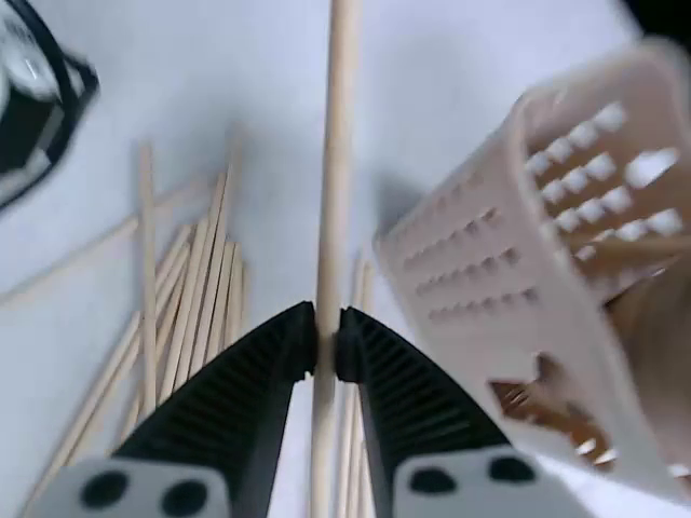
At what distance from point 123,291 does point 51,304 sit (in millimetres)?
37

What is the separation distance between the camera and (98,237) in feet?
0.913

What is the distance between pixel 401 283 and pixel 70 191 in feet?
0.650

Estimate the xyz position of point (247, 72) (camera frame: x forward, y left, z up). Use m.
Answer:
(0.325, 0.061, 0.118)

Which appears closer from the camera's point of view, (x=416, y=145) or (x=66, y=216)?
(x=66, y=216)

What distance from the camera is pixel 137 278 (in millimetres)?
277

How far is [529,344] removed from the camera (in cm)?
20.1

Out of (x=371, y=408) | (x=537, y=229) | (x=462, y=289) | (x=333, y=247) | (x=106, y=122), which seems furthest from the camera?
(x=106, y=122)

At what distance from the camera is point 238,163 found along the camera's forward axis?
308 millimetres

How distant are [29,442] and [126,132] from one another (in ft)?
0.584

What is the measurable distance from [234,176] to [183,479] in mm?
249

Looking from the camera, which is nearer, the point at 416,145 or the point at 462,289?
the point at 462,289

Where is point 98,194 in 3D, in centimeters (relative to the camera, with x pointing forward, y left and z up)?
(28.4, 13.9, 3.3)

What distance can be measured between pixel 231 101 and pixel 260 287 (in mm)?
123

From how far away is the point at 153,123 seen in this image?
302 mm

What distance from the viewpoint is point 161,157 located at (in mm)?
298

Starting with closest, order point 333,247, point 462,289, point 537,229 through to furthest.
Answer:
point 333,247
point 537,229
point 462,289

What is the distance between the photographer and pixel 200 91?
0.314 m

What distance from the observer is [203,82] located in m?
0.316

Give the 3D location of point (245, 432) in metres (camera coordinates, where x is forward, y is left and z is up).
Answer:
(0.089, 0.017, -0.033)

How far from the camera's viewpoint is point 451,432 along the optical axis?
88 mm

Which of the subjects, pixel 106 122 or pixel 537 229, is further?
pixel 106 122

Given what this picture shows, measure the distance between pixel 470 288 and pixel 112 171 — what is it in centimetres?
21.3
